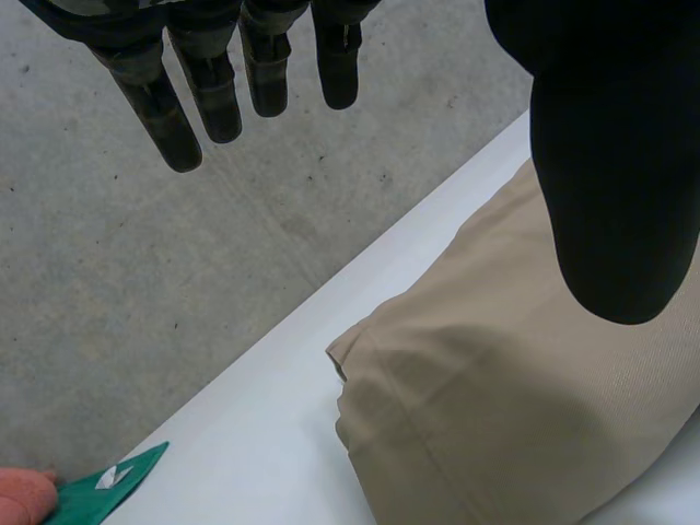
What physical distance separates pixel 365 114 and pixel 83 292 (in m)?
0.521

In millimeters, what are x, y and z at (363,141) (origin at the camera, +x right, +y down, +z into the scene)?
(22, -216, 743)

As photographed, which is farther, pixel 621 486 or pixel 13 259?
pixel 13 259

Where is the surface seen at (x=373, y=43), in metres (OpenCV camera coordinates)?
(0.039, -0.391, 0.747)

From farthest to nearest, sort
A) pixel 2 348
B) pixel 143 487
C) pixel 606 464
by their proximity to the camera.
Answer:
pixel 2 348 → pixel 143 487 → pixel 606 464

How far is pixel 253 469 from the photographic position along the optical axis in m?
0.344

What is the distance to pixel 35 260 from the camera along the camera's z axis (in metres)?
0.570

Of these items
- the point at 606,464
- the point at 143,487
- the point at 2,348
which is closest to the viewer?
the point at 606,464

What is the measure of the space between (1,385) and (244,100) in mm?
519

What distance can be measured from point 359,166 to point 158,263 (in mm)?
359

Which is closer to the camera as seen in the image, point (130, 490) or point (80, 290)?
point (130, 490)

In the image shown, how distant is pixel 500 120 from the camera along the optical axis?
0.852 metres

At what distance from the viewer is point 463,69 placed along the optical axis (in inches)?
32.22

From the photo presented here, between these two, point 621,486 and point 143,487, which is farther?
point 143,487

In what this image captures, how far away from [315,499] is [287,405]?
14.7 centimetres

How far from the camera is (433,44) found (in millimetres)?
793

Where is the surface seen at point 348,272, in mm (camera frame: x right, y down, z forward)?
(-4, 11, 678)

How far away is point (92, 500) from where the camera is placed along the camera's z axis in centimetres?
47.8

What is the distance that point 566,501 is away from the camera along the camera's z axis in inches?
6.26

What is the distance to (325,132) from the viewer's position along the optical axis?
71.8 centimetres

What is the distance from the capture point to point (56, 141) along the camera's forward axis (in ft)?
1.891

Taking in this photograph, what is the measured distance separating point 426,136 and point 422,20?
213mm

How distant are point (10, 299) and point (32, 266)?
5.0 cm
